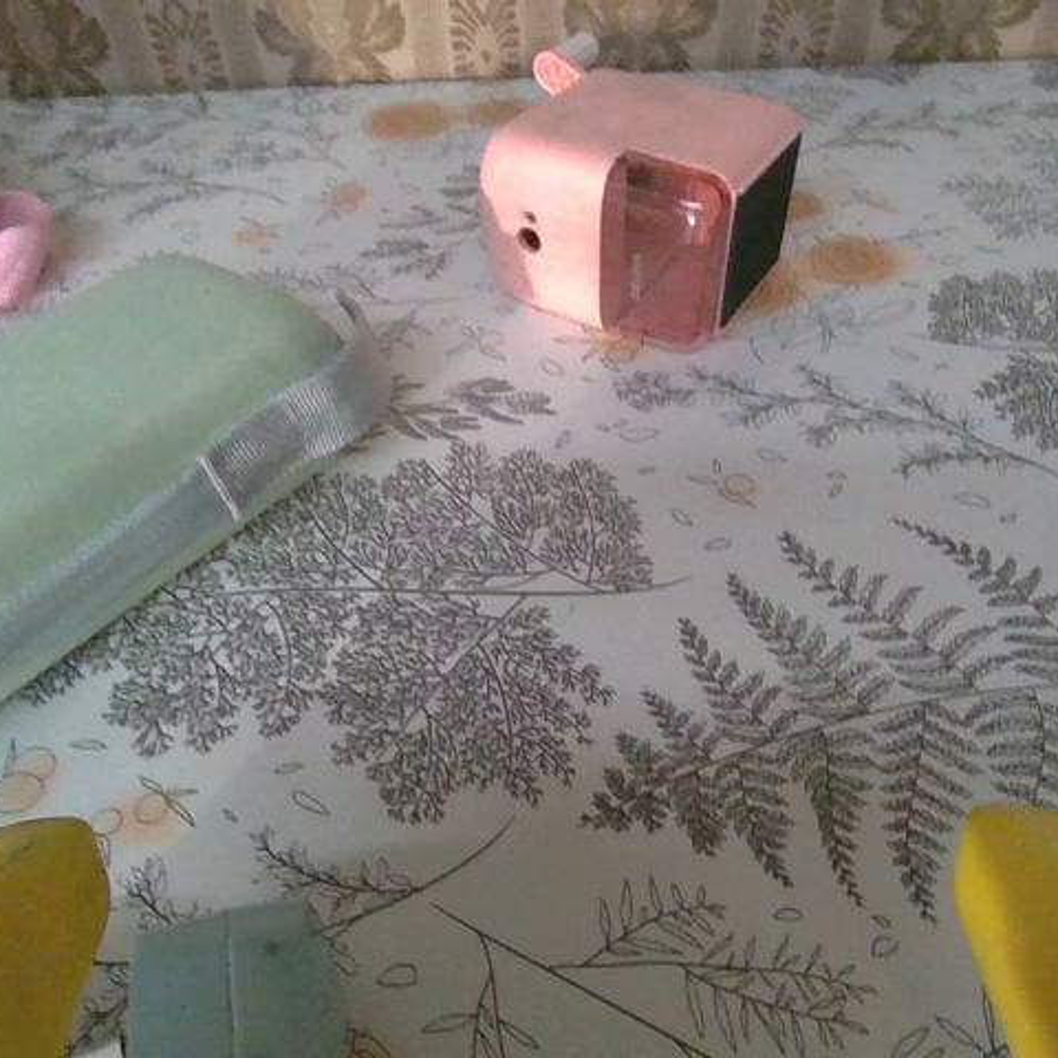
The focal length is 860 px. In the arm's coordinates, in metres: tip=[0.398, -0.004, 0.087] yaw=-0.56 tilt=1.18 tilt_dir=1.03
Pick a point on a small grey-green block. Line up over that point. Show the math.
Small grey-green block: pixel (239, 979)
Where the gripper would land: (550, 1023)
Offset right in the image ≈ -0.044 m
Offset up in the image ≈ -0.001 m
Image right, in the arm's axes = (cos(yaw), sin(yaw)) = (cos(-0.56), sin(-0.56)) = (0.847, -0.531)
Image up, in the arm's axes = (-sin(yaw), cos(yaw)) = (0.531, 0.847)
Move = offset right × image right + offset up × image up = -0.044 × (0.847, -0.531) + (-0.001) × (0.531, 0.847) = (-0.038, 0.023) m
Goal = tip + move = (0.398, -0.004) + (-0.038, 0.023) = (0.360, 0.019) m
Length of the move = √((-0.038)² + 0.023²) = 0.044 m
Lined up before the move (within 0.02 m)? 0.044 ≥ 0.02, so no
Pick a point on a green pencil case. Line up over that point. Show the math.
Green pencil case: pixel (29, 488)
Where the gripper would land: (550, 1023)
Offset right in the image ≈ -0.103 m
Offset up in the image ≈ 0.091 m
Image right, in the arm's axes = (cos(yaw), sin(yaw)) = (cos(-0.56), sin(-0.56)) = (0.847, -0.531)
Image up, in the arm's axes = (-sin(yaw), cos(yaw)) = (0.531, 0.847)
Move = offset right × image right + offset up × image up = -0.103 × (0.847, -0.531) + 0.091 × (0.531, 0.847) = (-0.039, 0.132) m
Goal = tip + move = (0.398, -0.004) + (-0.039, 0.132) = (0.359, 0.128) m
Length of the move = √((-0.039)² + 0.132²) = 0.138 m
Lined up before the move (within 0.02 m)? 0.138 ≥ 0.02, so no
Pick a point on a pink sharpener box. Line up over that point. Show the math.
Pink sharpener box: pixel (640, 203)
Where the gripper would land: (550, 1023)
Offset right in the image ≈ 0.033 m
Offset up in the image ≈ 0.186 m
Image right, in the arm's axes = (cos(yaw), sin(yaw)) = (cos(-0.56), sin(-0.56)) = (0.847, -0.531)
Image up, in the arm's axes = (-sin(yaw), cos(yaw)) = (0.531, 0.847)
Move = offset right × image right + offset up × image up = 0.033 × (0.847, -0.531) + 0.186 × (0.531, 0.847) = (0.127, 0.140) m
Goal = tip + move = (0.398, -0.004) + (0.127, 0.140) = (0.525, 0.136) m
Length of the move = √(0.127² + 0.140²) = 0.189 m
Lined up before the move (within 0.02 m)? 0.189 ≥ 0.02, so no
